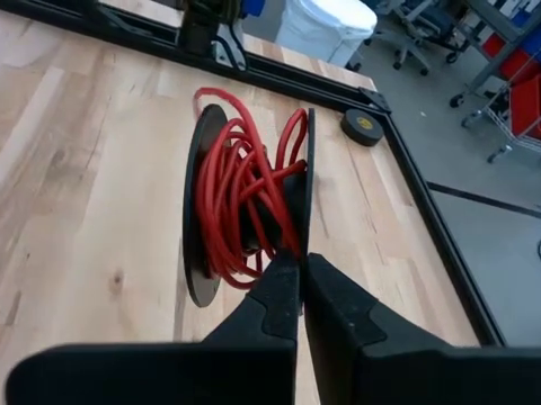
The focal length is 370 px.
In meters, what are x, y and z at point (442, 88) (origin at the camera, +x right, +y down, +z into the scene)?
(1.598, -1.065, 3.401)

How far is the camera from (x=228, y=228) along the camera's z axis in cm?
12.6

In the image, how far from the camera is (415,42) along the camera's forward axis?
361.5 centimetres

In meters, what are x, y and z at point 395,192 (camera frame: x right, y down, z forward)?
(0.193, -0.015, 0.567)

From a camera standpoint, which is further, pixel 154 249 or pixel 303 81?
pixel 303 81

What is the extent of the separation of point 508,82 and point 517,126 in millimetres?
478

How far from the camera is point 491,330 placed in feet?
1.40

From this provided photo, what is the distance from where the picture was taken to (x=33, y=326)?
26.5 cm

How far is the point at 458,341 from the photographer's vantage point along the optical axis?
418 mm

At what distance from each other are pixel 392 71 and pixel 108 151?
3.25 metres

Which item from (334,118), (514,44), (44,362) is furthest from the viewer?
(514,44)

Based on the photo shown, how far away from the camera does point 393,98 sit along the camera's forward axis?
283.1cm

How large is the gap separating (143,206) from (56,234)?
0.08 metres

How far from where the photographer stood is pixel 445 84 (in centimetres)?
348.7

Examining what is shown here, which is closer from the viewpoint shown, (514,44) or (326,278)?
(326,278)

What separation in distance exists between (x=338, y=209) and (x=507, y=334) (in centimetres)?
159.6

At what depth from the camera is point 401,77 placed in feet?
10.44
